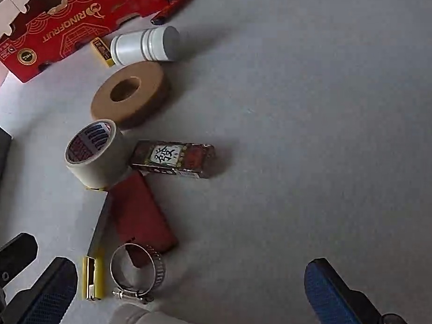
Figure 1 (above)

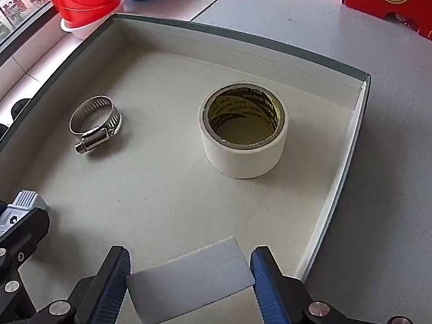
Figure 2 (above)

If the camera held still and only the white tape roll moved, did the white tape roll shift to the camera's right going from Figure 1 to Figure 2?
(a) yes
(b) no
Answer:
(a)
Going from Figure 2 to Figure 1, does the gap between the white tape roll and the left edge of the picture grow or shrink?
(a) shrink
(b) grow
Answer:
(a)
